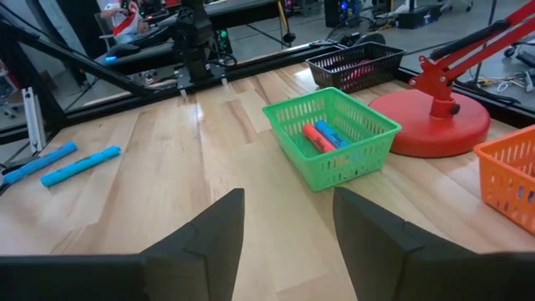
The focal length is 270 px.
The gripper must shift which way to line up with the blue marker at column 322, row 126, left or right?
Right.
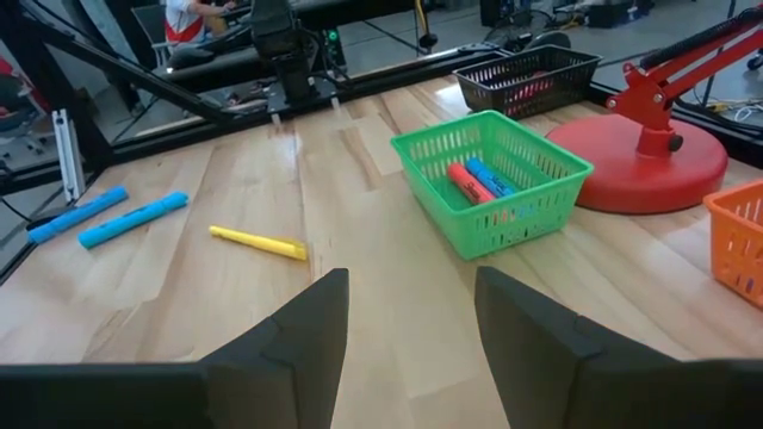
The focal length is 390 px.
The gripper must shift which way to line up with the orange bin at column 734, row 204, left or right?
Right.
